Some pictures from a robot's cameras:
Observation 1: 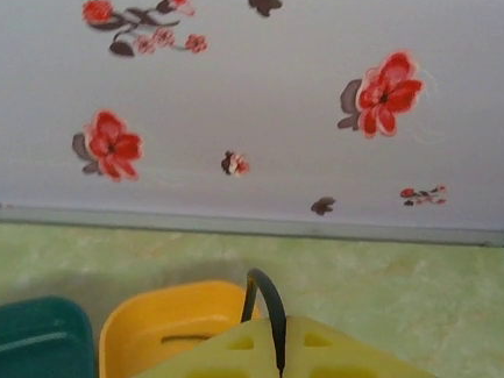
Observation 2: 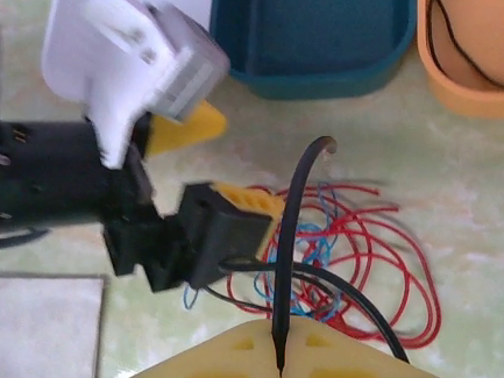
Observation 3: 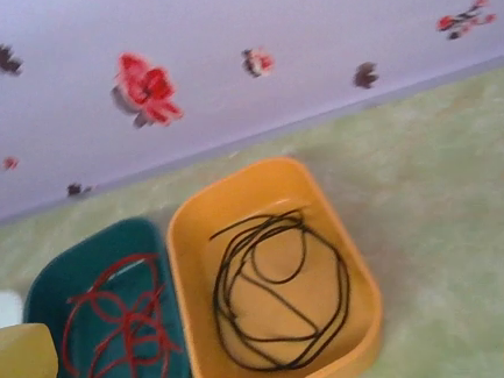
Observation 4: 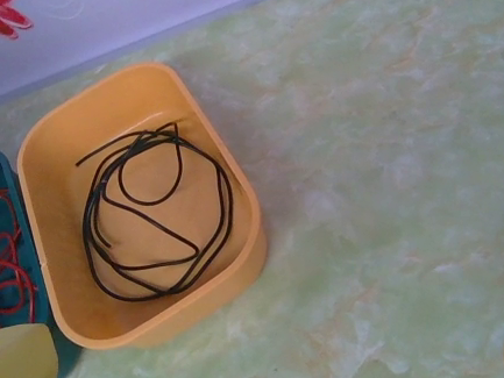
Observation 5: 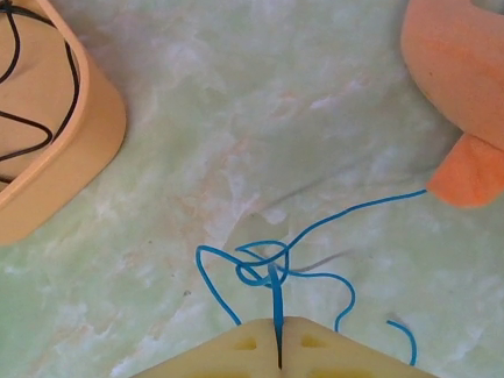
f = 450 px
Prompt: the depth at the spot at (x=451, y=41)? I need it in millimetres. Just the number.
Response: 215

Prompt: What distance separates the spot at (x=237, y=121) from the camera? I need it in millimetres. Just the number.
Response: 298

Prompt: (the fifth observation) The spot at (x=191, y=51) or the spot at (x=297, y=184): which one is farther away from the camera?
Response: spot at (x=191, y=51)

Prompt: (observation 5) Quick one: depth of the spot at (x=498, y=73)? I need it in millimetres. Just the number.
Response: 193

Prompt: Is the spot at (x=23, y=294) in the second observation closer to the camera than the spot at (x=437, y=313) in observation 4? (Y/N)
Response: N

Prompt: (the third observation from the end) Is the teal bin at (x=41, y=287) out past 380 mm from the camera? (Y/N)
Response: Y

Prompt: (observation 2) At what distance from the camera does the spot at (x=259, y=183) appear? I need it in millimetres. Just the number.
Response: 398

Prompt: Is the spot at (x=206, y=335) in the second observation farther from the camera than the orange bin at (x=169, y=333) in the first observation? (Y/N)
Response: N

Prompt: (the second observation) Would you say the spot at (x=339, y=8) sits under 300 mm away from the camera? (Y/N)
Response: N

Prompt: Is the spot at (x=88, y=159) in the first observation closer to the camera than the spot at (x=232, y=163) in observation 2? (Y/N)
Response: N

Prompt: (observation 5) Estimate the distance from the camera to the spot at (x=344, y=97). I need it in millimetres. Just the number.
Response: 281

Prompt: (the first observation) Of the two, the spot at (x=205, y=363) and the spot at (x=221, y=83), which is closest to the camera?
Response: spot at (x=205, y=363)

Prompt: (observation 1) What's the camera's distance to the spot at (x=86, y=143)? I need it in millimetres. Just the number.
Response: 566

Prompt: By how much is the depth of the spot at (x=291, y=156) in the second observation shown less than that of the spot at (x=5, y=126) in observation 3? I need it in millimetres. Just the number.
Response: 254

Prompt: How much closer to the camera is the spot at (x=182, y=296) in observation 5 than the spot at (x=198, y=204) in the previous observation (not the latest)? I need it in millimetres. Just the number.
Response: 125

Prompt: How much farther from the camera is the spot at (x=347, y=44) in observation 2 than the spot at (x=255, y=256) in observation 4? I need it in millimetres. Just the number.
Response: 75

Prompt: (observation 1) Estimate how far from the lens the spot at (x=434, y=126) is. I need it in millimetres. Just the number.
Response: 527

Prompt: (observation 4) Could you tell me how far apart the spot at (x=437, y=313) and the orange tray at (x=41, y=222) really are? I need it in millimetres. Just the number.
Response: 311

